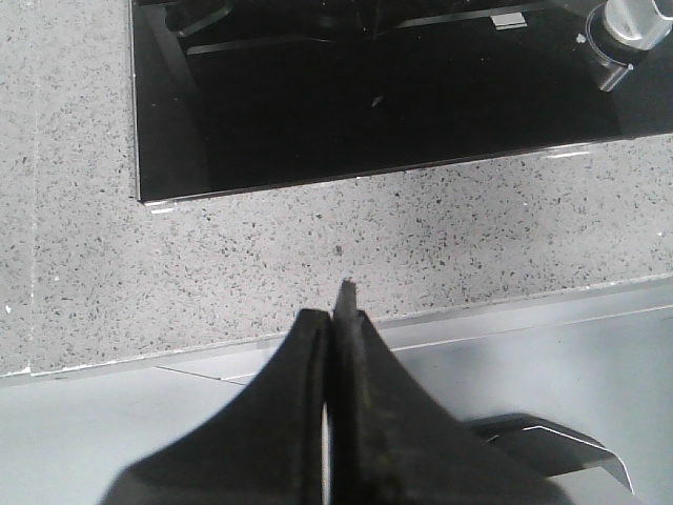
Prompt: camera to pixel (146, 65) distance pls
Tell me briefly.
Response: Close to 323 millimeters.

Prompt: Estimate the real-world distance between pixel (153, 202) and pixel (127, 148). Tell me briefly.
Response: Around 40 millimeters, point to point.

Prompt: What is the depth value of pixel (344, 137)? Tell me briefly.
Response: Roughly 308 millimeters.

